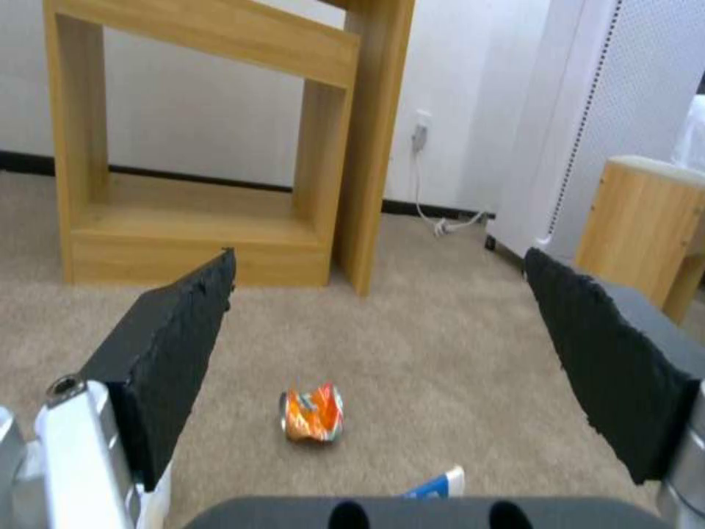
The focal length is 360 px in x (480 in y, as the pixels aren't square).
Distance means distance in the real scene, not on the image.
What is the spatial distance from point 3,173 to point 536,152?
5.895 feet

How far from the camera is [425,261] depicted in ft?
4.196

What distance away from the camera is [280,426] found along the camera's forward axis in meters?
0.558

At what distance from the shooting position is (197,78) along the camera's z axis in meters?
1.244

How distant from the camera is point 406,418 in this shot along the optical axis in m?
0.632

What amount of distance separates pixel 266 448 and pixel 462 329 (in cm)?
59.5

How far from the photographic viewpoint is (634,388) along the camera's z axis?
0.080 metres

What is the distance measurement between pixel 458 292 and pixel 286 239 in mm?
563

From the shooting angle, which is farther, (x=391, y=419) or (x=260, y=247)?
(x=260, y=247)

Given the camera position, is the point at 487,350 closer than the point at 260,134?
Yes

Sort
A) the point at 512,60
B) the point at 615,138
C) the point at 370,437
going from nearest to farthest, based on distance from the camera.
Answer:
1. the point at 370,437
2. the point at 615,138
3. the point at 512,60

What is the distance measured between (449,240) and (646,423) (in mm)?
1526

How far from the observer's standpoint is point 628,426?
8.2 centimetres

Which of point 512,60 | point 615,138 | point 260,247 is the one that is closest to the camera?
point 260,247

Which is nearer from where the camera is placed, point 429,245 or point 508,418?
point 508,418

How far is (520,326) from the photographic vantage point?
103.1 cm

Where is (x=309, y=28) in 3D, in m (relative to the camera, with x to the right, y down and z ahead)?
(-0.095, -0.383, 0.762)

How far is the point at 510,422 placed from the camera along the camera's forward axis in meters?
0.685

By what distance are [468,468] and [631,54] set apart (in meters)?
1.204

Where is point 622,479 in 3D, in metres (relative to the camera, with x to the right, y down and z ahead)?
(0.479, 0.287, 0.625)

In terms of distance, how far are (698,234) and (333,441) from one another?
101.5 cm

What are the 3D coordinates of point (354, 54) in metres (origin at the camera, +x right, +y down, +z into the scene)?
(0.001, -0.362, 0.810)

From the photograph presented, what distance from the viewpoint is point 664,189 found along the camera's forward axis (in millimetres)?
892
